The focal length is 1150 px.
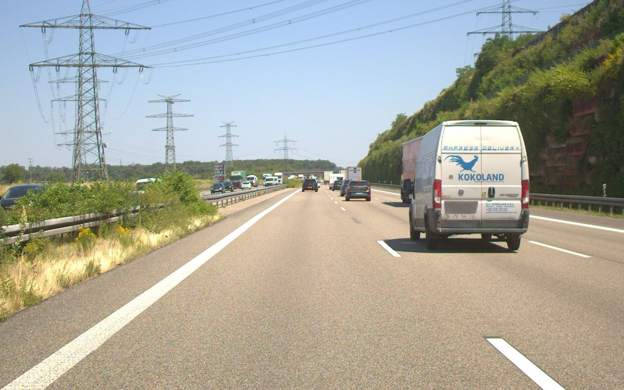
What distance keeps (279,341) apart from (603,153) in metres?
58.3

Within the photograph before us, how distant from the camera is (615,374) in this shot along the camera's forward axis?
29.5ft

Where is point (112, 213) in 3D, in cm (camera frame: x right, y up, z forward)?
(-459, -43, 2641)

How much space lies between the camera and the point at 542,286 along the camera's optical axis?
16.3 metres

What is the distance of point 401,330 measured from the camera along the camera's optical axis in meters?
11.5

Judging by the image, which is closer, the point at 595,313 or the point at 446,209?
the point at 595,313

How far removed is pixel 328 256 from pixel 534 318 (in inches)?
389

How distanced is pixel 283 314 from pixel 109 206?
45.2 ft

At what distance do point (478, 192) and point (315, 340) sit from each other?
12.2 m

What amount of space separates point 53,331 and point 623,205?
42103mm

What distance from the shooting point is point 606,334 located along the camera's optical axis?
37.0ft

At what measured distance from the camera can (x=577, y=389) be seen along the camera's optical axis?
8.26 meters

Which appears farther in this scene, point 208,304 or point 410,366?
point 208,304

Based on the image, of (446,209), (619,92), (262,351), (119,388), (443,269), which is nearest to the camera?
(119,388)

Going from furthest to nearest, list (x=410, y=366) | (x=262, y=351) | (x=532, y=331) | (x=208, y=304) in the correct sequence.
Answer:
1. (x=208, y=304)
2. (x=532, y=331)
3. (x=262, y=351)
4. (x=410, y=366)

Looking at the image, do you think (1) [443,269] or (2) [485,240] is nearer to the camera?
(1) [443,269]

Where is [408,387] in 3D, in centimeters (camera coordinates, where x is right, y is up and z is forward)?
(70, -138, 833)

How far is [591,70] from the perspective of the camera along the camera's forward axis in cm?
6777

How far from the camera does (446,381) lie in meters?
8.67

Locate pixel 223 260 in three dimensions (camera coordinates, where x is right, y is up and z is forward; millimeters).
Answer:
(-1596, -1169, 20828)

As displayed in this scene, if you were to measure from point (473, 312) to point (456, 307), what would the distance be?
41 centimetres

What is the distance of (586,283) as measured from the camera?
1674 centimetres

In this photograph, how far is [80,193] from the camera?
2327 centimetres
